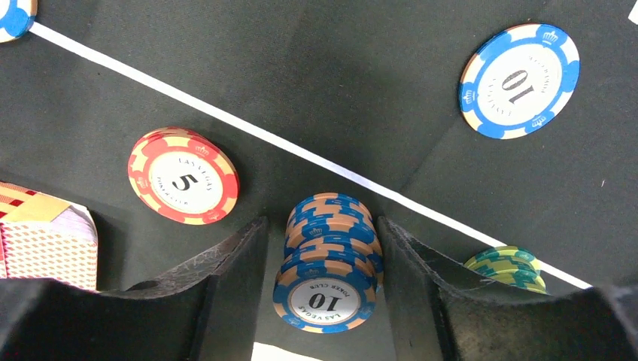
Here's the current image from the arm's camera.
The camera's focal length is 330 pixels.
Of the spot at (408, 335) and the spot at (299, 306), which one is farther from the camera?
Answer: the spot at (299, 306)
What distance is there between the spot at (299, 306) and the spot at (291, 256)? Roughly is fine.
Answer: 0.02 m
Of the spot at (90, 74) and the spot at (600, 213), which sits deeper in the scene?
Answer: the spot at (600, 213)
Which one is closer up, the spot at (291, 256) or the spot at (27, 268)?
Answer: the spot at (291, 256)
